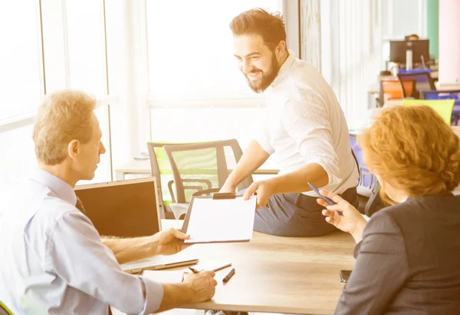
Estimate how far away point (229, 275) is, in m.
2.242
